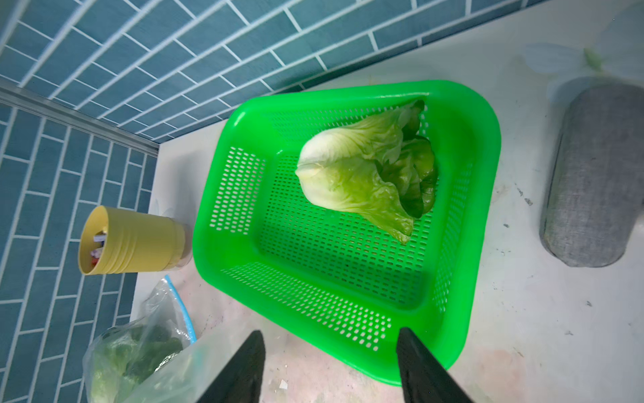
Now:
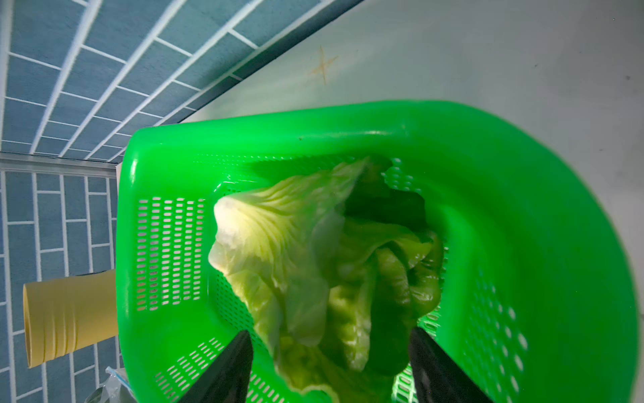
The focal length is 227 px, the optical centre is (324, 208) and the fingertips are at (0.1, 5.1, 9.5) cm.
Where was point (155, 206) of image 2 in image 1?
[238, 154]
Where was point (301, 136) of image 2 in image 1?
[373, 97]
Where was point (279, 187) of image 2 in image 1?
[362, 121]
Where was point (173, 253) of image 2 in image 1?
[239, 192]
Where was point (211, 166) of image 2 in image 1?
[281, 135]
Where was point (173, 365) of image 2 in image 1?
[232, 268]
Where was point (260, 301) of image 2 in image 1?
[355, 165]
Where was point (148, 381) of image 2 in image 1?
[216, 273]
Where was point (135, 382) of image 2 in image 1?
[206, 273]
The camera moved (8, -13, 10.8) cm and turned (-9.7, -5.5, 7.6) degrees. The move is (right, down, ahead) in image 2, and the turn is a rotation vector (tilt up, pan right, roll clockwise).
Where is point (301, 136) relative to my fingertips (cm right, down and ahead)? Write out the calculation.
Match in image 1: (373, 97)
Lens distortion: small, but non-square pixels can throw off triangulation
Depth by eye ≈ 10.3 cm
Right of the camera ≈ -1.1 cm
Down from the camera ≈ -3.1 cm
From the fingertips = (right, down, depth) - fingertips = (-1.1, -3.1, 10.3) - (0.1, 5.1, 9.5) = (-1.2, -8.2, 0.8) cm
Between the fingers? no
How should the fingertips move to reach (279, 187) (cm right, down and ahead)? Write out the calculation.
Match in image 1: (362, 121)
Lens distortion: small, but non-square pixels can throw off triangulation
Depth by eye ≈ 12.6 cm
Right of the camera = (x - centre x) · depth / focal length = (279 - 324) · 12.6 / 227 = -2.5 cm
Down from the camera = (y - centre y) · depth / focal length = (187 - 208) · 12.6 / 227 = -1.2 cm
From the fingertips = (right, down, depth) - fingertips = (-2.5, -1.2, 12.6) - (0.1, 5.1, 9.5) = (-2.6, -6.3, 3.1) cm
Between the fingers? no
